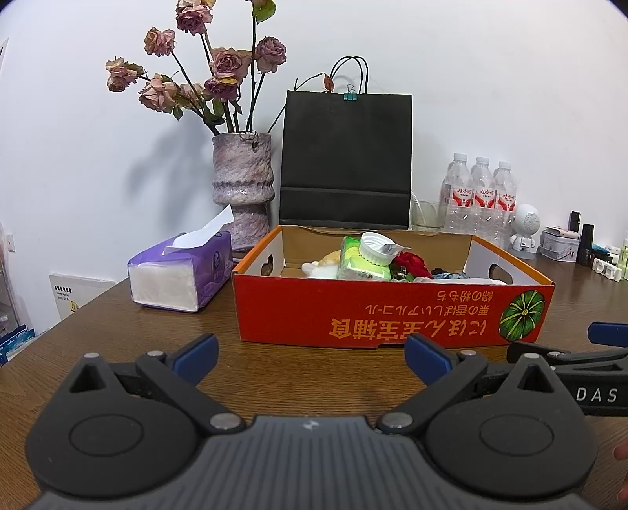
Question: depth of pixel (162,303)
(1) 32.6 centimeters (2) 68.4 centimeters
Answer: (1) 32.6 centimeters

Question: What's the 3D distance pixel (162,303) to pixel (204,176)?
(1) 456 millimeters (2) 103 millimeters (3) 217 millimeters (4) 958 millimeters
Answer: (1) 456 millimeters

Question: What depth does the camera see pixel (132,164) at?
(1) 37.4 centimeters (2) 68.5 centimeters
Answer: (2) 68.5 centimeters

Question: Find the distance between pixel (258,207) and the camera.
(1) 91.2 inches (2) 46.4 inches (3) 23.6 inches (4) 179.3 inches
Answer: (3) 23.6 inches

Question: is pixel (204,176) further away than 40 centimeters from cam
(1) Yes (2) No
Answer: (1) Yes

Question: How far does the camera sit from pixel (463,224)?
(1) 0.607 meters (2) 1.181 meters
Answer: (1) 0.607 meters

